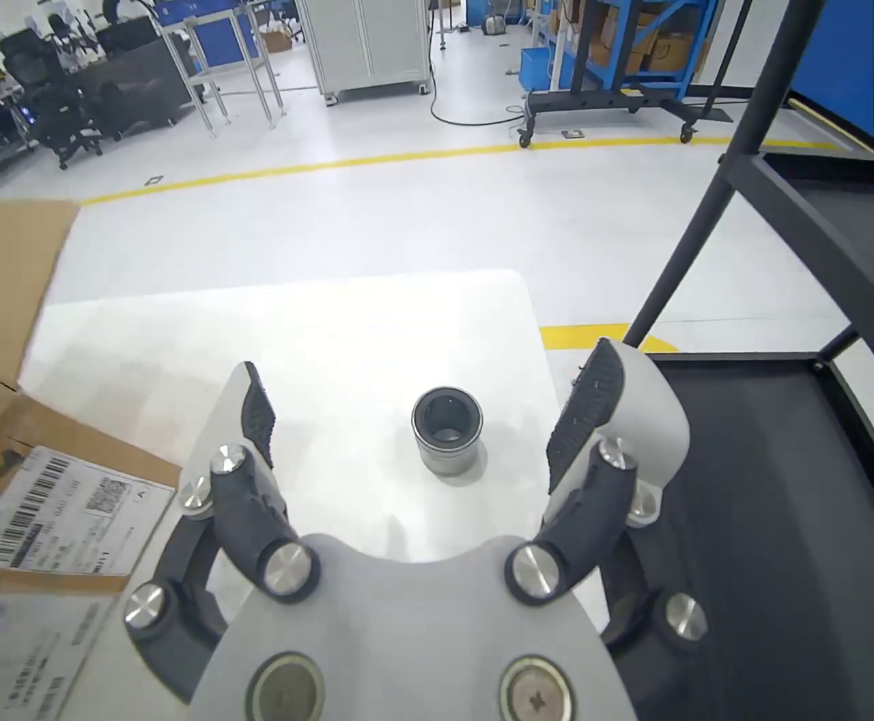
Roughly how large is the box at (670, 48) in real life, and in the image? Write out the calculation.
Physical span ≈ 25.8 cm
Endpoints: (668, 71), (672, 33)
Apparent span = sqrt((672 - 668)^2 + (71 - 33)^2) = 38 px
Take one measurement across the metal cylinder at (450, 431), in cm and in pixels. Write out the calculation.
Physical span ≈ 4.8 cm
Endpoints: (413, 431), (481, 431)
Apparent span = 481 - 413 = 68 px
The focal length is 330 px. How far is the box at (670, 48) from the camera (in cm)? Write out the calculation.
Distance from the camera = focal length * physical span / apparent span = 330 * 25.8 / 38 = 224.1 cm
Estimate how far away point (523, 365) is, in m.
0.331
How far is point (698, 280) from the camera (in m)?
1.206
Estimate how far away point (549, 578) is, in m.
0.055
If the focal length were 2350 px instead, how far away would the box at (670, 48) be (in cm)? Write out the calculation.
Distance from the camera = focal length * physical span / apparent span = 2350 * 25.8 / 38 = 1595.5 cm
